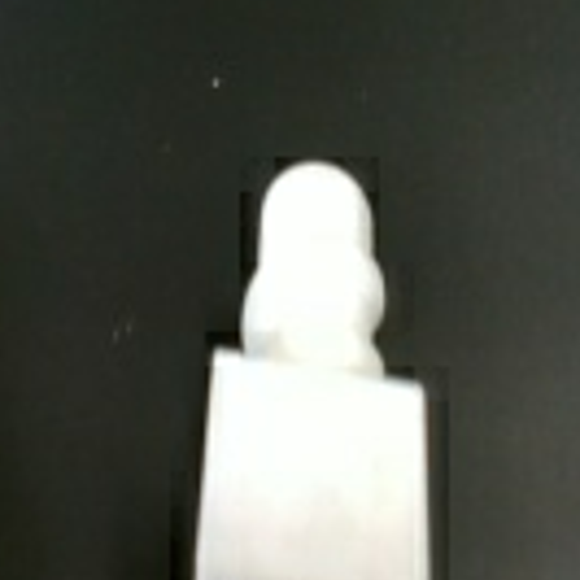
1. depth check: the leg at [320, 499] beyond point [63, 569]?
no
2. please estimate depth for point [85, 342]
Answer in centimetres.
Roughly 12.9 centimetres.
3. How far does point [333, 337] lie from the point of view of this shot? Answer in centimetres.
Approximately 10.1 centimetres.
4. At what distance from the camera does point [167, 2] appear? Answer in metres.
About 0.158 metres from the camera.
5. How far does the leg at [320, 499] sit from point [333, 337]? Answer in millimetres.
Somewhere around 18 millimetres.
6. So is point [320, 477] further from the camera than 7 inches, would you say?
no
